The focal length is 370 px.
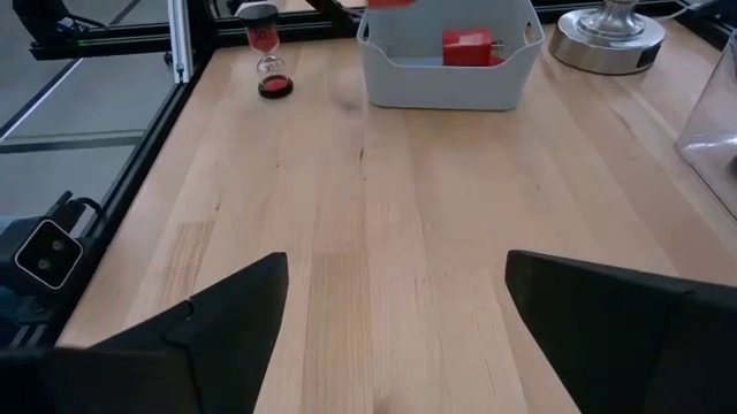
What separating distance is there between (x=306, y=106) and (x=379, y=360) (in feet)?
1.066

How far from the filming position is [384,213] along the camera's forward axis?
34.0cm

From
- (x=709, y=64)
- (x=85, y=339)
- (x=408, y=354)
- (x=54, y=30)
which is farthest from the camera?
(x=54, y=30)

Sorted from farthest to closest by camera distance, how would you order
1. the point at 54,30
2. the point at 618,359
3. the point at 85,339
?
1. the point at 54,30
2. the point at 85,339
3. the point at 618,359

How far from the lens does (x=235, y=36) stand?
1.936 ft

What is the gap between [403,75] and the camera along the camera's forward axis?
409 mm

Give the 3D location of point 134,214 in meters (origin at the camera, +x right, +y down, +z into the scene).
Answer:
(-0.225, 0.008, 0.360)

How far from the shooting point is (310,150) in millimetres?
408

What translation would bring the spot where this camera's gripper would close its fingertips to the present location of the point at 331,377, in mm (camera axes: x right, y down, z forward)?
(-34, 95, 137)

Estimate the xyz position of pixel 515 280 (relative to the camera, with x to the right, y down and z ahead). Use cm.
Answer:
(4.1, 2.0, 10.4)

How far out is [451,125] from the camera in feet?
1.379

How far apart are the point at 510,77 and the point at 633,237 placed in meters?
0.196

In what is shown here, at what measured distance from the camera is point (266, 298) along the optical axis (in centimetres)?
8.9

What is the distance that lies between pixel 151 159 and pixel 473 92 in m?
0.368

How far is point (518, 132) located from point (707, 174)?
0.562ft

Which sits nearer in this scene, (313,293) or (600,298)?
(600,298)

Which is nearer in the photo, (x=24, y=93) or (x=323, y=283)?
(x=323, y=283)

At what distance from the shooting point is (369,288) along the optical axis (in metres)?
0.289

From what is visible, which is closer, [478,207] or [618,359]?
[618,359]

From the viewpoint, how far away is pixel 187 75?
0.525 metres

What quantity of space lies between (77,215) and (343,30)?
442 millimetres

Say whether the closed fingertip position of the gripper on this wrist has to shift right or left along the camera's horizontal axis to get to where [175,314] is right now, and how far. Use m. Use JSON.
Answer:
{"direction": "left", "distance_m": 0.046}

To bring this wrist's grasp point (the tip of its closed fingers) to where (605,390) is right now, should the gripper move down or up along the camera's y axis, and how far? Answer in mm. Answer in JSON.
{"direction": "down", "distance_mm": 17}

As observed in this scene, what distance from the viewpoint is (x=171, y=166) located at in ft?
1.332

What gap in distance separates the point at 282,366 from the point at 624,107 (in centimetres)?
44.8

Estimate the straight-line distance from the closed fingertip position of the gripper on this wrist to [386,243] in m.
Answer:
0.209

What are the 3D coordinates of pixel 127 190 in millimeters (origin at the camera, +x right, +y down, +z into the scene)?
(-246, -16, 382)
